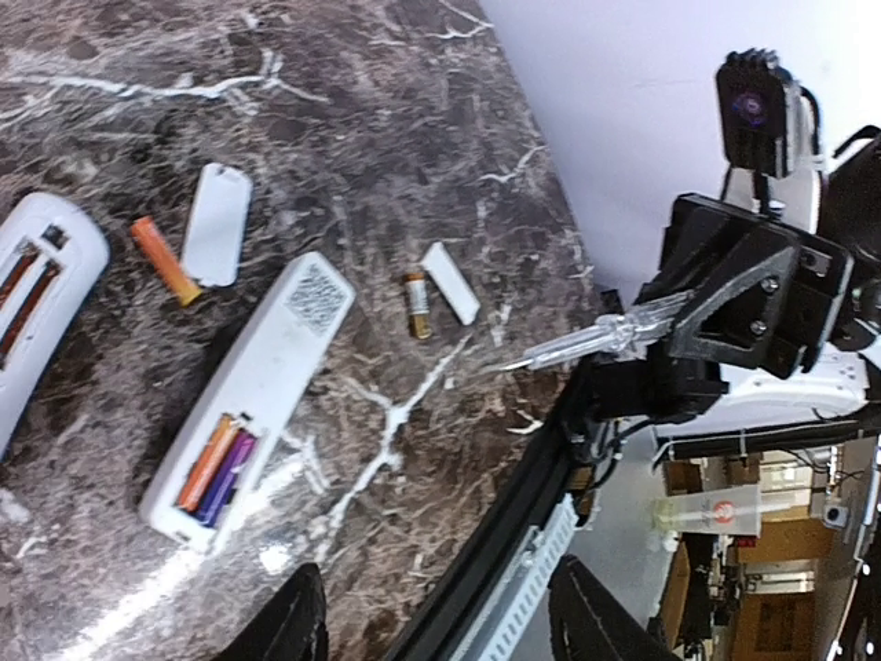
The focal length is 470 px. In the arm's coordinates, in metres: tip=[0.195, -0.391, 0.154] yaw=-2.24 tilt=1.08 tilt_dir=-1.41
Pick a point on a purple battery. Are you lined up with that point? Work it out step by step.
Purple battery: pixel (215, 499)
Going straight down, the gripper lands at: (206, 523)
Gap right in the image: about 0.004 m
Gap up in the image: about 0.011 m
Image right, in the arm's axes = (cos(yaw), sin(yaw)) = (cos(-2.24), sin(-2.24)) = (-0.620, -0.784)
Image up, in the arm's axes = (-sin(yaw), cos(yaw)) = (0.784, -0.620)
Move = gap right * image right + gap up * image up = 0.004 * (-0.620, -0.784) + 0.011 * (0.784, -0.620) = (0.006, -0.010) m
Goal = tip + move = (0.195, -0.391) + (0.006, -0.010) = (0.201, -0.401) m
Length of the move = sqrt(0.006^2 + (-0.010)^2) = 0.012 m
Lined up (within 0.02 m)? 0.012 < 0.02, so yes
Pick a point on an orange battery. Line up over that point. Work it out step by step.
Orange battery: pixel (145, 233)
Going straight down, the gripper lands at: (206, 523)
Gap right in the image: about -0.038 m
Gap up in the image: about 0.116 m
Image right, in the arm's axes = (cos(yaw), sin(yaw)) = (cos(-2.24), sin(-2.24)) = (-0.620, -0.784)
Image up, in the arm's axes = (-sin(yaw), cos(yaw)) = (0.784, -0.620)
Move = gap right * image right + gap up * image up = -0.038 * (-0.620, -0.784) + 0.116 * (0.784, -0.620) = (0.115, -0.042) m
Goal = tip + move = (0.195, -0.391) + (0.115, -0.042) = (0.310, -0.433) m
Length of the move = sqrt(0.115^2 + (-0.042)^2) = 0.122 m
Lined up before moving (within 0.02 m)? 0.122 >= 0.02, so no
